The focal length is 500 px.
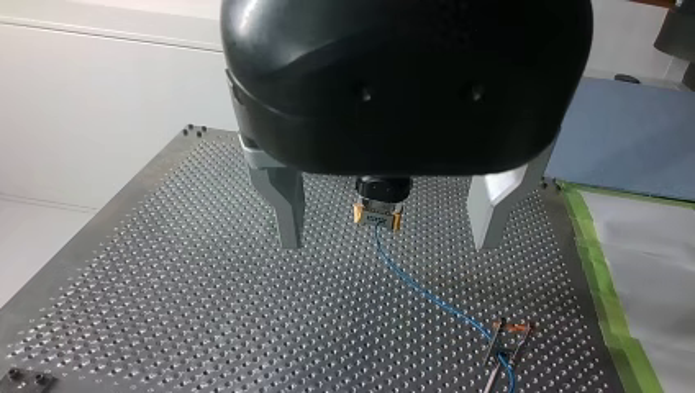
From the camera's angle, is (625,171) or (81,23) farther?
(81,23)

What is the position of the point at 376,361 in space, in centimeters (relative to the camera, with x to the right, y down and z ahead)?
(2.9, 18.5, 61.9)

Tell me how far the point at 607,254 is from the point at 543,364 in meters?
0.320

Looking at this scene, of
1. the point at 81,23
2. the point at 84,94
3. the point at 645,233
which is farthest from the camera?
the point at 84,94

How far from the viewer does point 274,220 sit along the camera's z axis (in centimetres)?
84.5

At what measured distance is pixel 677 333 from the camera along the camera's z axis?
0.719 m

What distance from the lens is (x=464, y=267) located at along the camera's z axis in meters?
0.790

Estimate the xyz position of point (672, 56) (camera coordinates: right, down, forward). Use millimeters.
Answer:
(956, -466, 1490)

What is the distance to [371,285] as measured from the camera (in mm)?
734

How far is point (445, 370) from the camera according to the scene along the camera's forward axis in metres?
0.616

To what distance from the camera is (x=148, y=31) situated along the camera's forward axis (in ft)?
4.986

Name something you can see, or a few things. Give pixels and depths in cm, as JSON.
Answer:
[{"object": "orange-tipped clip", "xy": [510, 336], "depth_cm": 67.8}]

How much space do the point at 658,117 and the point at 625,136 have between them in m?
0.184

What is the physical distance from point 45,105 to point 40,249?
49.2 centimetres

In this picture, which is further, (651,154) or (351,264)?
(651,154)

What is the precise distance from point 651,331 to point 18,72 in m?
1.872

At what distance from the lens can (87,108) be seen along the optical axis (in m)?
1.662

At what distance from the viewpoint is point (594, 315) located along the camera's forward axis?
72.9 cm
